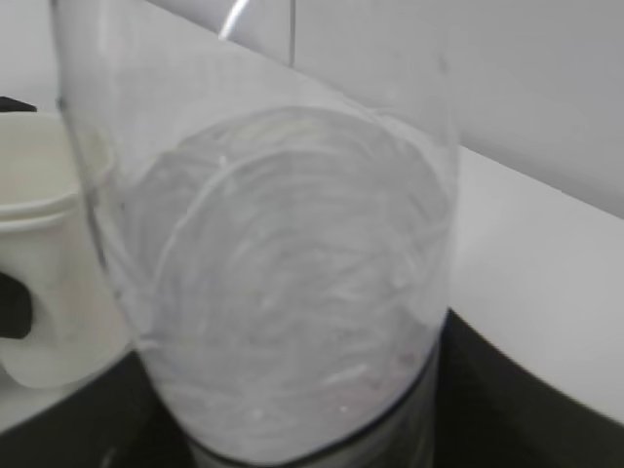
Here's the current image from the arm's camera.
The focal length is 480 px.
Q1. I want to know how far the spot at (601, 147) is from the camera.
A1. 34.1 centimeters.

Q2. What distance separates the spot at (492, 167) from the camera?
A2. 38.8 centimeters.

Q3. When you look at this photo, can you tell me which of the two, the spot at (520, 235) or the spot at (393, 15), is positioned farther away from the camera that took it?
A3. The spot at (393, 15).

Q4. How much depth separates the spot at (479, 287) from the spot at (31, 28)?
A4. 33.8 centimeters.

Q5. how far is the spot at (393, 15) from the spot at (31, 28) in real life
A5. 49.0 centimeters.

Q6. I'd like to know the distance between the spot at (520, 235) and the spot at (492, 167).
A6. 8.4 centimeters.

